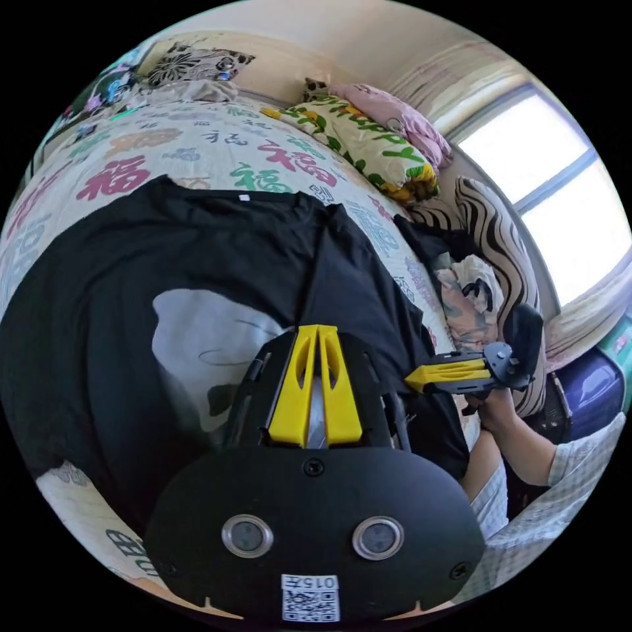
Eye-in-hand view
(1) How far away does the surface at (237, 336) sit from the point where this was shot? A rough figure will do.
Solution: Approx. 156 mm
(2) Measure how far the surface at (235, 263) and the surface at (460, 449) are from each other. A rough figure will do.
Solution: Approx. 550 mm
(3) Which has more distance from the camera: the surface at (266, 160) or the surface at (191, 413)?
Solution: The surface at (266, 160)
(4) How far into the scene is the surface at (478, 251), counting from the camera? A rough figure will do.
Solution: Approx. 542 mm
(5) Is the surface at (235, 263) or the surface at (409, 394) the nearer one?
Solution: The surface at (235, 263)
